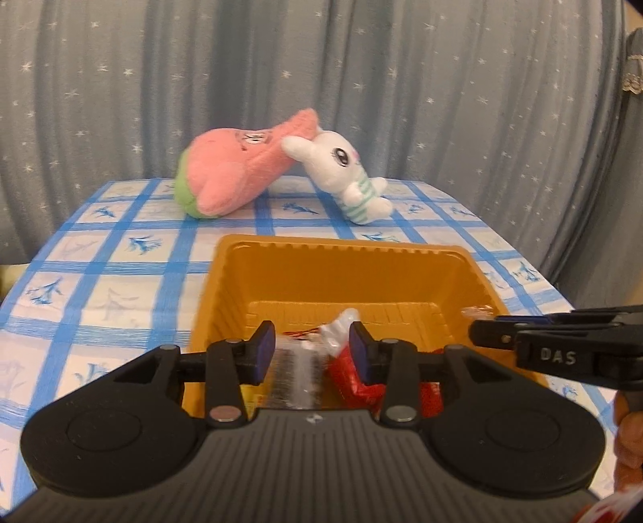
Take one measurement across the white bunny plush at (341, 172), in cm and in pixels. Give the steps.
Actual span: about 16.0 cm
Opposite edges: (310, 140), (385, 218)
Apparent span = sqrt((385 - 310)^2 + (218 - 140)^2) = 108 px
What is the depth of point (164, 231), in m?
0.40
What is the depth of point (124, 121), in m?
0.52
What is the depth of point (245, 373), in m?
0.09
